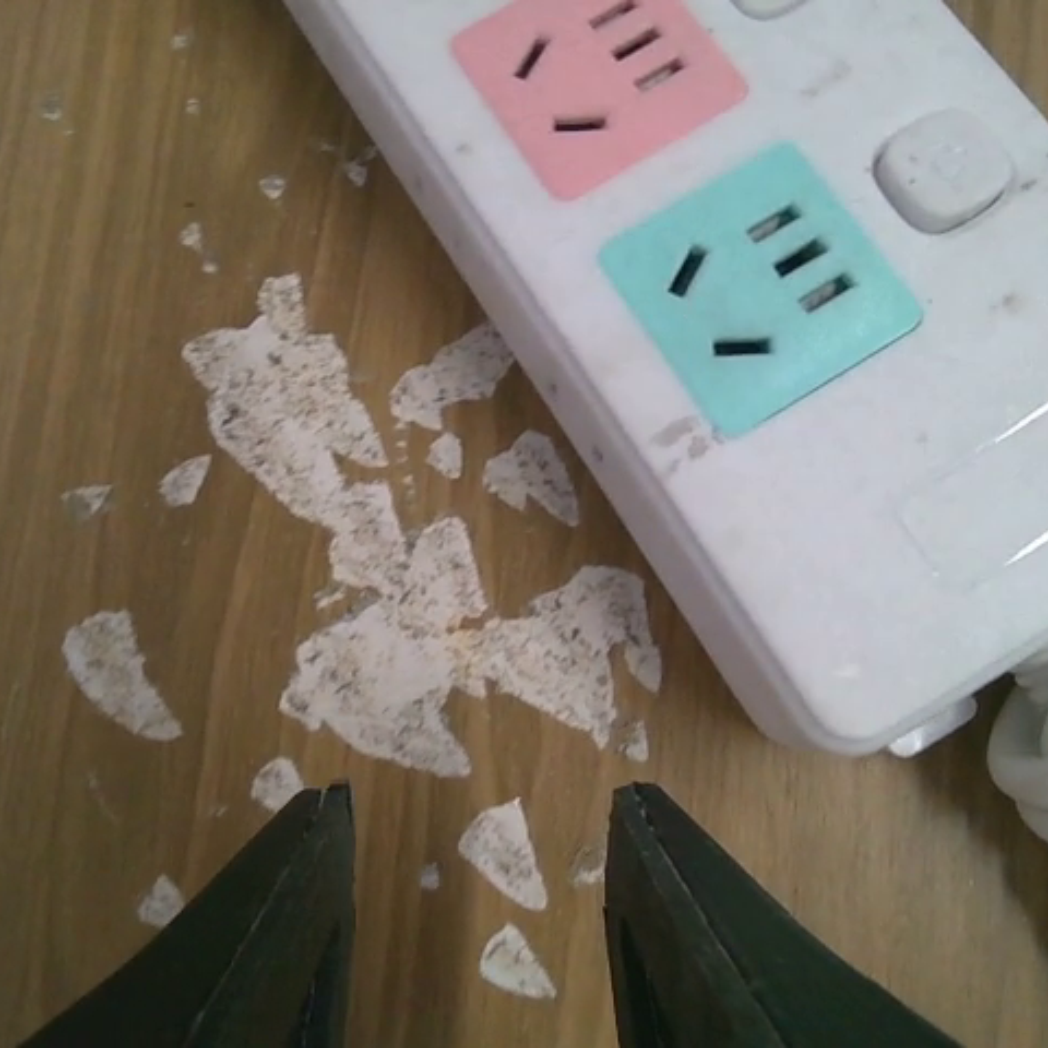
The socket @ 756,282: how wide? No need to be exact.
33 millimeters
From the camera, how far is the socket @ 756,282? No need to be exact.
119 millimeters
